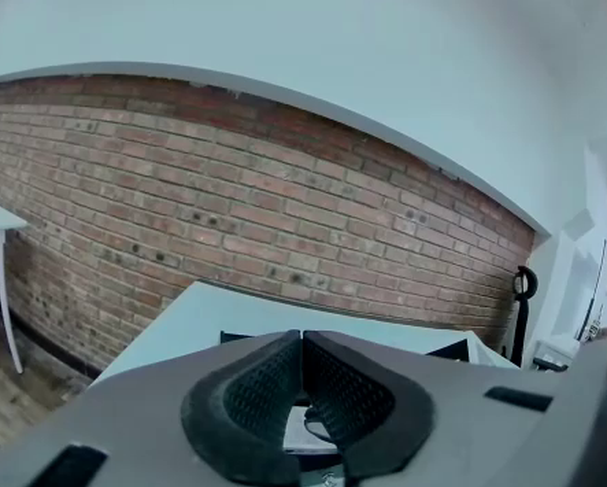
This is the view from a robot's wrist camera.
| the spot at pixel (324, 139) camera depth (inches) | 27 |
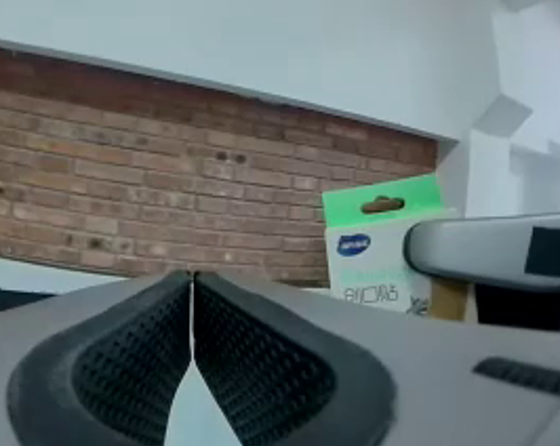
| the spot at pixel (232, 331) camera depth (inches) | 4 |
